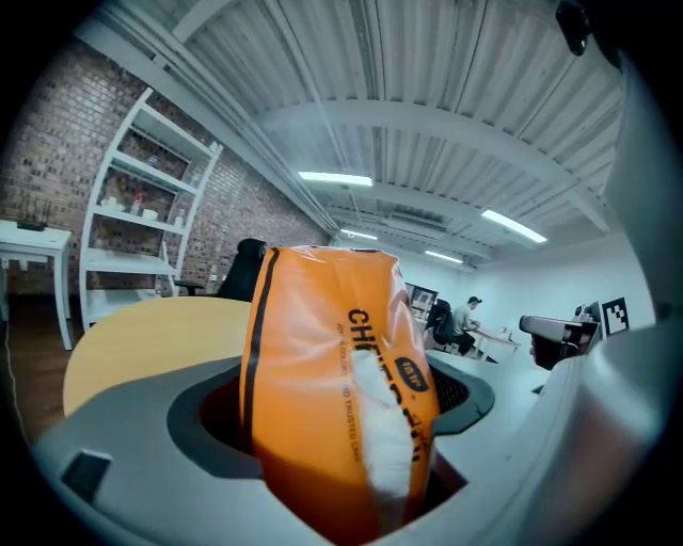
- From where this photo was taken, how far away is the seated person at pixel (467, 317)? Use a full sentence.
- In camera coordinates, the seated person at pixel (467, 317) has a depth of 2.30 m.
- Using depth, how far is the seated person at pixel (467, 317) from the spot at (417, 267)? Use a full sentence.
- The distance from the seated person at pixel (467, 317) to the spot at (417, 267) is 2.94 m.
- Estimate the distance between the camera and the spot at (431, 145). Use a full sentence.
- The image puts the spot at (431, 145) at a depth of 1.57 m.
- What's the camera's distance to the spot at (317, 126)? Use a full sentence.
- The spot at (317, 126) has a depth from the camera of 1.80 m.
- From where this photo was taken, how far away is the spot at (380, 139)? Use a full sentence.
- Looking through the camera, the spot at (380, 139) is about 1.78 m away.
